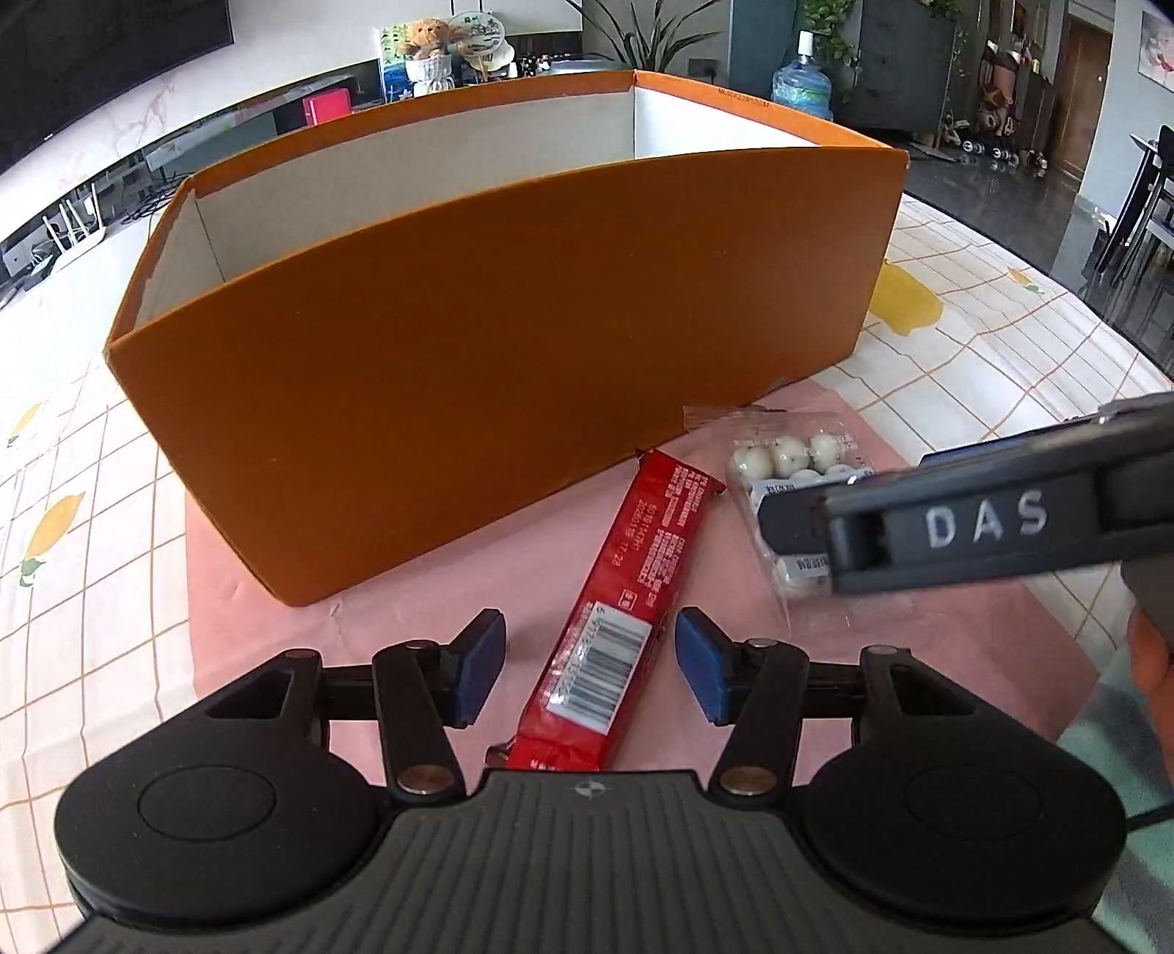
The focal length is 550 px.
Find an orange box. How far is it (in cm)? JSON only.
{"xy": [385, 329], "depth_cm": 12.2}
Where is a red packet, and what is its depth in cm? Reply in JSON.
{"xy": [577, 717], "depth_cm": 13.5}
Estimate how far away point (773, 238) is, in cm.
16.9
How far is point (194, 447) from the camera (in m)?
0.110
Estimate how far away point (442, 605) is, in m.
0.172
